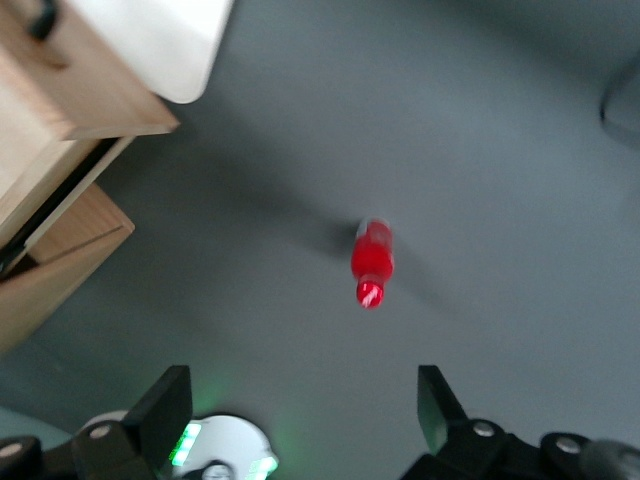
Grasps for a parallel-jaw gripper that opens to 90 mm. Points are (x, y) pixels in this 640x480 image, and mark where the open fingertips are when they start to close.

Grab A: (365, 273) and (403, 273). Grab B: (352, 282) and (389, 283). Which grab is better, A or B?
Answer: B

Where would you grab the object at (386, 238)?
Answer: [[343, 293], [398, 270]]

